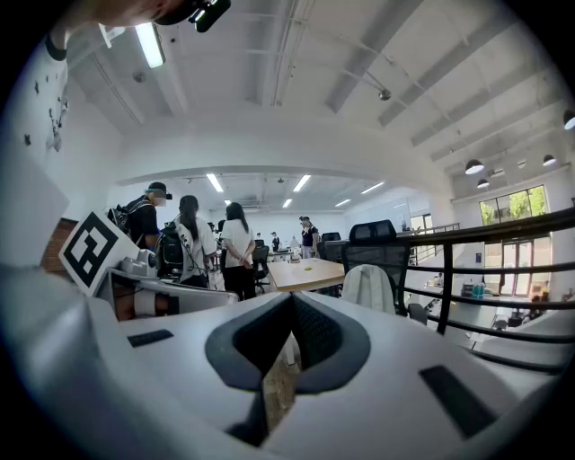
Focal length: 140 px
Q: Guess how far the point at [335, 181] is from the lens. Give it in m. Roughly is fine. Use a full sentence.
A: Along the camera's viewing axis, the point at [335, 181] is 4.55 m out.
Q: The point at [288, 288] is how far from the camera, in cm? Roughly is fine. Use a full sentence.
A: The point at [288, 288] sits 92 cm from the camera.
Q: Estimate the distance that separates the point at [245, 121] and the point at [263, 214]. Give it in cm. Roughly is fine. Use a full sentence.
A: The actual distance between the point at [245, 121] and the point at [263, 214] is close to 347 cm.
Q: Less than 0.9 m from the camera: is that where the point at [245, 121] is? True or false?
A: False.
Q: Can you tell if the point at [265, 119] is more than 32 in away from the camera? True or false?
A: True.
